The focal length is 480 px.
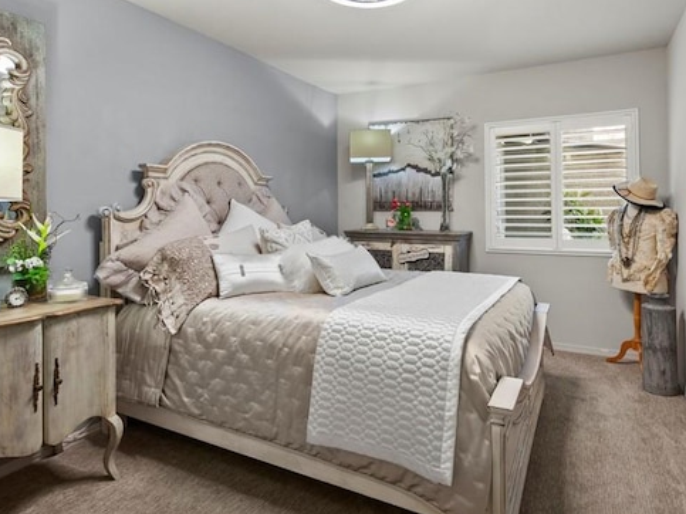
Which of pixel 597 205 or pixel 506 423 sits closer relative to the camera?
pixel 506 423

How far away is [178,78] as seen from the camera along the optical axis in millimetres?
3449

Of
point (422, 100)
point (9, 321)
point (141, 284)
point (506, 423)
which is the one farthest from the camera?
point (422, 100)

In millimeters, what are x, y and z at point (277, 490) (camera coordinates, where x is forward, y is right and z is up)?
(2183, -295, -1067)

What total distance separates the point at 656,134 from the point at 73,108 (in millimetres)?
4239

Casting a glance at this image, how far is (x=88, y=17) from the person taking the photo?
2897 mm

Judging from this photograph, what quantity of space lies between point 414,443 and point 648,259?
2.69 m

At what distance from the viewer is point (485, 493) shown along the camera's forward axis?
157 centimetres

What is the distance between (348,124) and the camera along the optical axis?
5.27 meters

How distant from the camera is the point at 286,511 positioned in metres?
2.01

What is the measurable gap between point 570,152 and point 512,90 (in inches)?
31.5

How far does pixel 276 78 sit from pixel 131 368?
2878mm

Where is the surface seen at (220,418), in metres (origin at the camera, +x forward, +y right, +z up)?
(2.30, -0.58, -0.77)

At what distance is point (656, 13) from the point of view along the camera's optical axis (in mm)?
3127

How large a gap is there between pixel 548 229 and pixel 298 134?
8.36ft

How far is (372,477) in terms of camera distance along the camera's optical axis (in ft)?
6.12

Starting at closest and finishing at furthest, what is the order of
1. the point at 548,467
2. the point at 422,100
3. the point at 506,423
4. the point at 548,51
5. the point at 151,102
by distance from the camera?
the point at 506,423
the point at 548,467
the point at 151,102
the point at 548,51
the point at 422,100

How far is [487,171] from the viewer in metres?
4.52

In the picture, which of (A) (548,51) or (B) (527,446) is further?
(A) (548,51)

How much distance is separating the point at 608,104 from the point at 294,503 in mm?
3943

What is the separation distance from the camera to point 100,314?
89.2 inches

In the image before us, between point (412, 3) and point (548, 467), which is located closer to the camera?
point (548, 467)

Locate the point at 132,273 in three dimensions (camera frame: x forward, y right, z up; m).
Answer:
(2.81, -1.20, -0.09)
